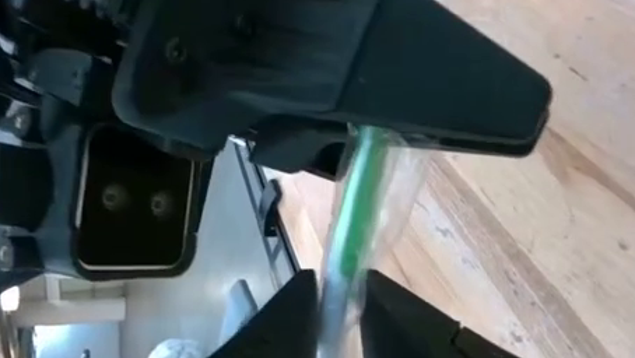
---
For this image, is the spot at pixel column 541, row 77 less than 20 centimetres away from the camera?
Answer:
yes
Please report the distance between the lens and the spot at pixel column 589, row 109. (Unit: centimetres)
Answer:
18.3
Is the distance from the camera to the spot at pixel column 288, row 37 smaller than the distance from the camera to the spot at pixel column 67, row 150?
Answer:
yes
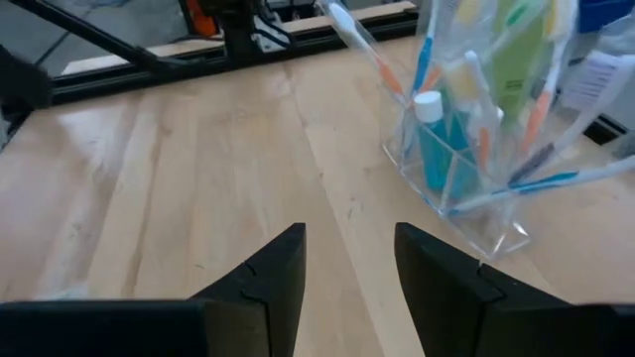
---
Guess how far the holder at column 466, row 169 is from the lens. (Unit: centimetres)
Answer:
25.6
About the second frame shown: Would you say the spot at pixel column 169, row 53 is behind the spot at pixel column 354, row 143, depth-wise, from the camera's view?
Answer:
yes
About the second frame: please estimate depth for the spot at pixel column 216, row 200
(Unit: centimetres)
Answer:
34.3
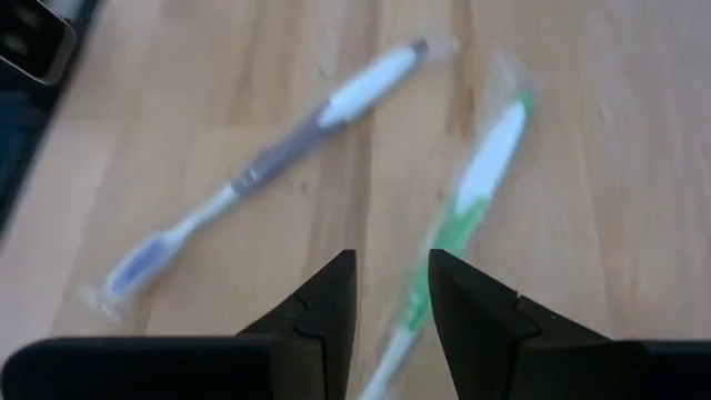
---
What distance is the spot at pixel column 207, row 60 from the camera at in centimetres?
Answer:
20.4
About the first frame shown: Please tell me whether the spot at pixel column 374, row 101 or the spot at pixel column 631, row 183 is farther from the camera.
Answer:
spot at pixel column 631, row 183
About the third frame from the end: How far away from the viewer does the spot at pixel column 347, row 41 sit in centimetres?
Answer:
9.1
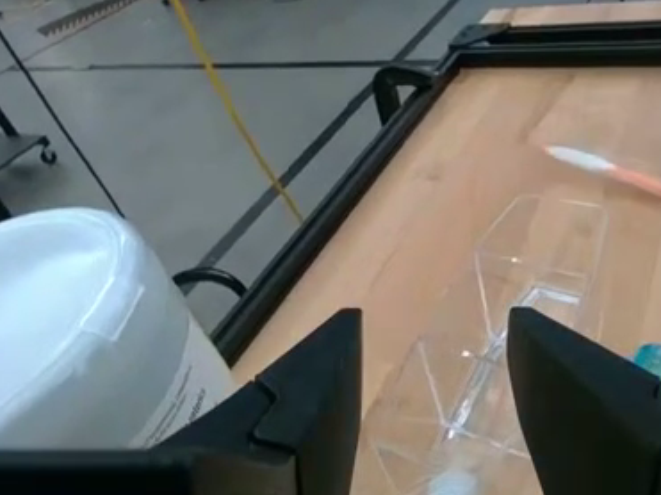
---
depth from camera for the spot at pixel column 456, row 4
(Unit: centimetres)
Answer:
314.3
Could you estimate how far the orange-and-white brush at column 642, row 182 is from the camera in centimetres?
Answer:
43.6
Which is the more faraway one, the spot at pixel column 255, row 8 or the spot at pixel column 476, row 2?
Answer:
spot at pixel column 255, row 8
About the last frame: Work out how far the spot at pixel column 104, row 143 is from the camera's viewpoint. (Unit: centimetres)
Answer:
303.1
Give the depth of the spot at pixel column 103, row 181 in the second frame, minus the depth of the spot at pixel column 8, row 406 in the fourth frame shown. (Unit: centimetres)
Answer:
24.6
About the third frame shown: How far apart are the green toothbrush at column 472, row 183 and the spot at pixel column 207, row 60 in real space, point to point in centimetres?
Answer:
16.2
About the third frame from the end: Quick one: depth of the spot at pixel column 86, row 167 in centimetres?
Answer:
40.3
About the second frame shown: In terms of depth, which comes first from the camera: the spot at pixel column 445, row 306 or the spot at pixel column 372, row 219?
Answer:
spot at pixel column 445, row 306
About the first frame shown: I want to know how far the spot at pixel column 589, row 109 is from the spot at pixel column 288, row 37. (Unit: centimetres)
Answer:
14.1
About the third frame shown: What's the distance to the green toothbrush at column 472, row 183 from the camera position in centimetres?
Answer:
15.3
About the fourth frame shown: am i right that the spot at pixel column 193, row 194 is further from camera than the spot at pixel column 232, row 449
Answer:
yes
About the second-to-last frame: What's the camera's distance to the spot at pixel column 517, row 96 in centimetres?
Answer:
17.1
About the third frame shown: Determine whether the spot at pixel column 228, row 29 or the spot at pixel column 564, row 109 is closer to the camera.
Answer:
spot at pixel column 564, row 109
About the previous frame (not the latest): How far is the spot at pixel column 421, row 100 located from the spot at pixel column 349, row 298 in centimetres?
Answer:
12.3
